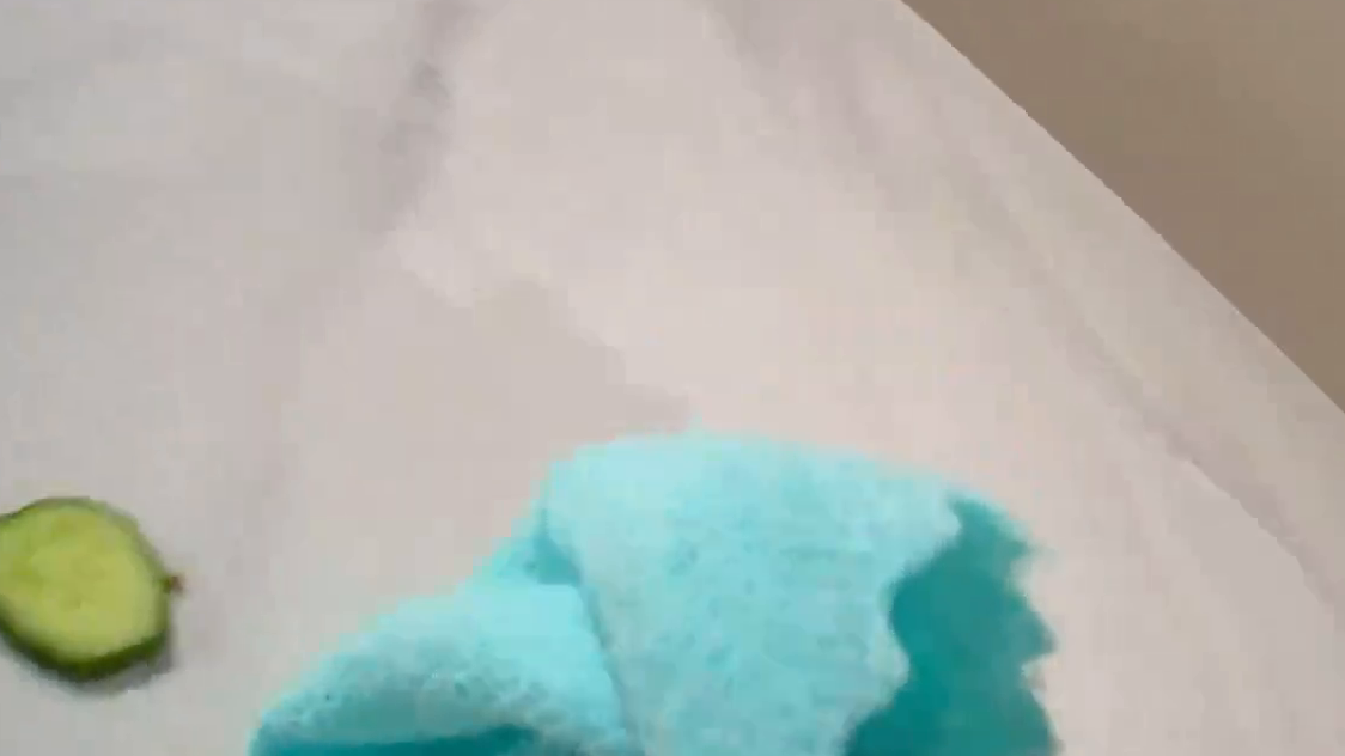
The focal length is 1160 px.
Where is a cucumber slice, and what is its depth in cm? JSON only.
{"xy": [70, 579], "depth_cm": 16.6}
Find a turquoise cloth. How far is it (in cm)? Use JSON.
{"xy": [612, 695], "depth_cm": 11.1}
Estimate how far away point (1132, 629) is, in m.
0.37
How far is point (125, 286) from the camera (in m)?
0.21
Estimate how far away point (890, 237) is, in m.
0.48
